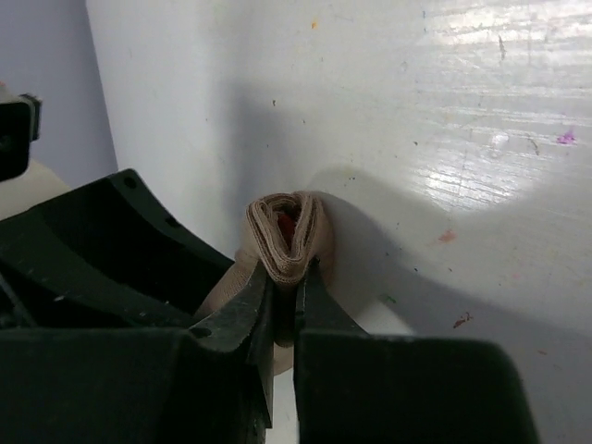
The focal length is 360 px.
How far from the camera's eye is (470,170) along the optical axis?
9.9 cm

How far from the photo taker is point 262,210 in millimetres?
140

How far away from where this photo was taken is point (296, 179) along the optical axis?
0.171 metres

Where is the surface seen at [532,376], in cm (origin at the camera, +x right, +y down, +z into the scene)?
(6.3, 4.3, 9.8)

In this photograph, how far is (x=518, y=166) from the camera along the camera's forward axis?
0.089m

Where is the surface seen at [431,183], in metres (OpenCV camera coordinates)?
(0.039, -0.011, 0.111)

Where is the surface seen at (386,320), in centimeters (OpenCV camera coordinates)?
(3.2, 3.9, 14.2)

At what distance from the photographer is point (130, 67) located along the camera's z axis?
38.2 centimetres

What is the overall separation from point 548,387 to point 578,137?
0.065m

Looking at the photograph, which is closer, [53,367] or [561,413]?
[53,367]

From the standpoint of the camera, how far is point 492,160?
94 mm

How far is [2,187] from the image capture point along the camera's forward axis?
17.7 centimetres

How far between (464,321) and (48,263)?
0.523ft

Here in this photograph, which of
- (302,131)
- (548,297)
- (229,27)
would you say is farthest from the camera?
(229,27)

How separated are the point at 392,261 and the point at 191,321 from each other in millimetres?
88

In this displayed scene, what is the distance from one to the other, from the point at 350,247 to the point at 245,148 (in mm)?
92

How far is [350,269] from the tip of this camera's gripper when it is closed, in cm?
2.5

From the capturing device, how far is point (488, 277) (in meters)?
0.102

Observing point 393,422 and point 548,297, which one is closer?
point 393,422

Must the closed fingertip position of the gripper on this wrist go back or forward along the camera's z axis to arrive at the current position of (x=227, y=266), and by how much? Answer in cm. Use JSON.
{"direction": "forward", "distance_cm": 4.1}

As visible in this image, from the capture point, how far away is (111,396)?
0.099ft

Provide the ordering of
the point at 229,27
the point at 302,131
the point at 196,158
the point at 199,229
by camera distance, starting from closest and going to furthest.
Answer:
the point at 302,131
the point at 229,27
the point at 196,158
the point at 199,229

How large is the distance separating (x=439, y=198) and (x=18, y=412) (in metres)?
0.105

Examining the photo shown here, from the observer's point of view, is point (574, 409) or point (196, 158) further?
point (196, 158)

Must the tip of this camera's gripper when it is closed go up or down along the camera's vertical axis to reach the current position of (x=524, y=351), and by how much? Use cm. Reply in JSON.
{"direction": "down", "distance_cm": 1.7}

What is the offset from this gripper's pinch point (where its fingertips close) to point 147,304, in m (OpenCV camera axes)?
(-0.060, 0.017, 0.003)
